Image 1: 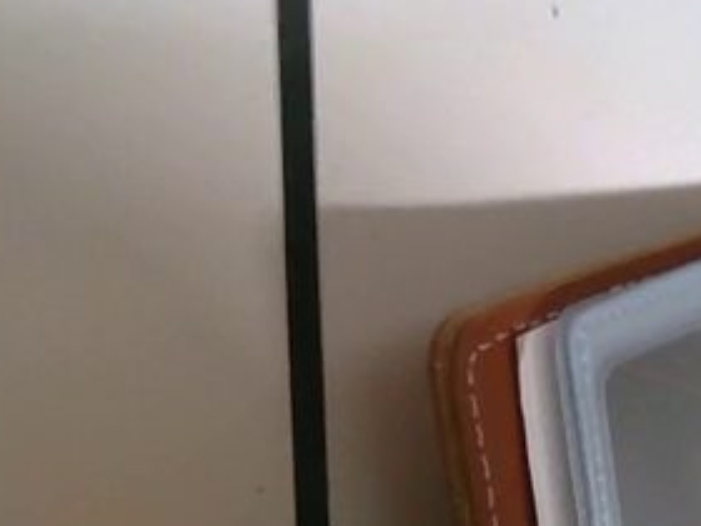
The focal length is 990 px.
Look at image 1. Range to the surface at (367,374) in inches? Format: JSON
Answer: {"result_in": 4.1}
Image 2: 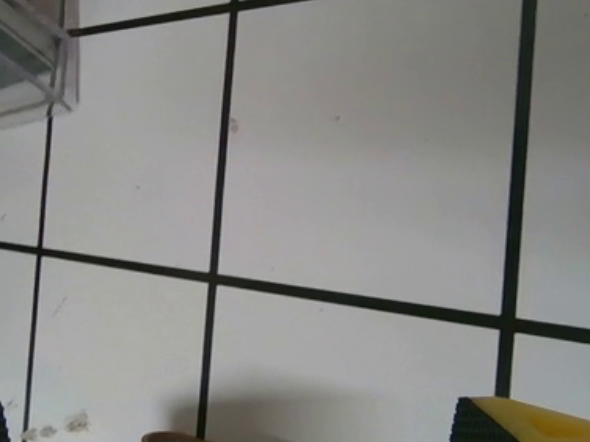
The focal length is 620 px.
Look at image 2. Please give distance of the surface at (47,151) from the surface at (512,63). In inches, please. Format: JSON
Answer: {"result_in": 7.8}
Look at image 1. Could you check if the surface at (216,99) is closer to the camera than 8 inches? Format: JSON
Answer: {"result": true}
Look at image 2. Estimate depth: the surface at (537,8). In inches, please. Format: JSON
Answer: {"result_in": 6.9}
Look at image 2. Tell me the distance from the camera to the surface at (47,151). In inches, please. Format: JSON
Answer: {"result_in": 10.7}
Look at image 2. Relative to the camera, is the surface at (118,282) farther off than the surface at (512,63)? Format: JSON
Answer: {"result": true}
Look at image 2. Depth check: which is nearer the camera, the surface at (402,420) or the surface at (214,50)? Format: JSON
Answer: {"result": "surface at (402,420)"}
